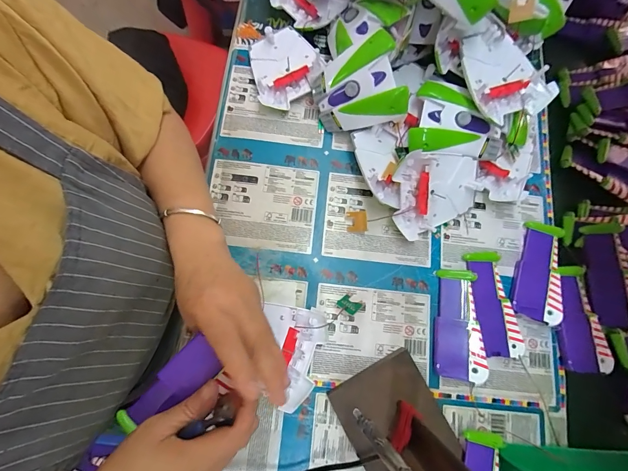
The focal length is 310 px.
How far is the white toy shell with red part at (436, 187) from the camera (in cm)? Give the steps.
Opposite edges: (413, 150), (413, 241)
Physical span ≈ 10.7 cm
Span in pixels = 241 - 150 = 91 px
Depth = focal length × physical span / span in pixels = 310 × 10.7 / 91 = 36.5 cm
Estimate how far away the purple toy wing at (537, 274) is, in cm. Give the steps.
Opposite edges: (538, 222), (537, 321)
Physical span ≈ 11.9 cm
Span in pixels = √((538 - 537)² + (321 - 222)²) = 99 px
Depth = focal length × physical span / span in pixels = 310 × 11.9 / 99 = 37.3 cm
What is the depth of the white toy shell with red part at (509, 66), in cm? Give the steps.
Opposite edges: (463, 38), (536, 115)
Physical span ≈ 12.5 cm
Span in pixels = √((536 - 463)² + (115 - 38)²) = 106 px
Depth = focal length × physical span / span in pixels = 310 × 12.5 / 106 = 36.6 cm
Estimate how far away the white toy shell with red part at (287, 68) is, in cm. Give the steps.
Opposite edges: (307, 41), (258, 100)
Physical span ≈ 10.4 cm
Span in pixels = √((307 - 258)² + (100 - 41)²) = 77 px
Depth = focal length × physical span / span in pixels = 310 × 10.4 / 77 = 41.9 cm
